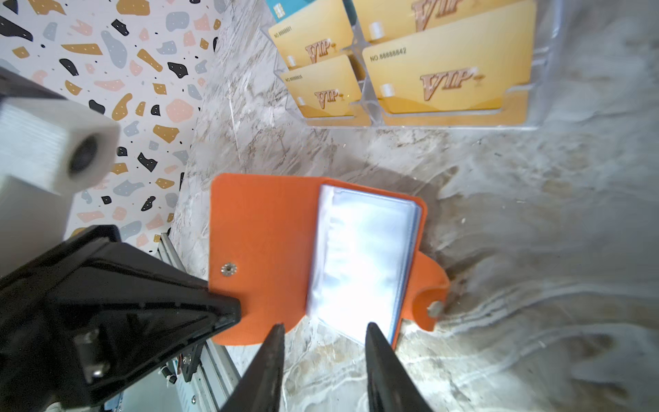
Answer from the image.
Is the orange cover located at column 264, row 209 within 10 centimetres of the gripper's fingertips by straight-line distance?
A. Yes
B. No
A. Yes
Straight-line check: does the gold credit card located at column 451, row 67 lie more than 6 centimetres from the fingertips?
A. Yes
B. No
A. Yes
